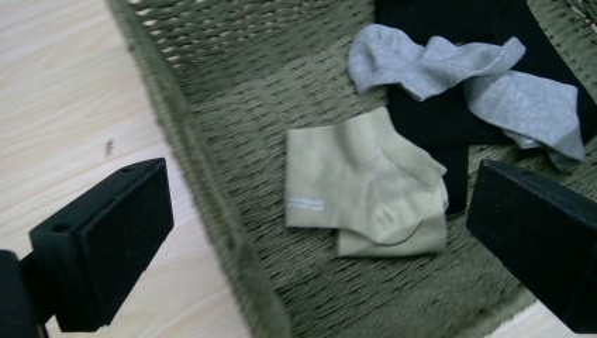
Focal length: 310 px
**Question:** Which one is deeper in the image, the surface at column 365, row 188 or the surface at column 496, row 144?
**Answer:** the surface at column 496, row 144

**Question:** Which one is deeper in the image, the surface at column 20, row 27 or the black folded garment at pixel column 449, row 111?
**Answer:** the surface at column 20, row 27

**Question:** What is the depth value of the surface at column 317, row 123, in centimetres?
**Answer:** 26.8 cm

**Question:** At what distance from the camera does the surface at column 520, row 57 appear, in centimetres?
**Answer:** 24.9 cm

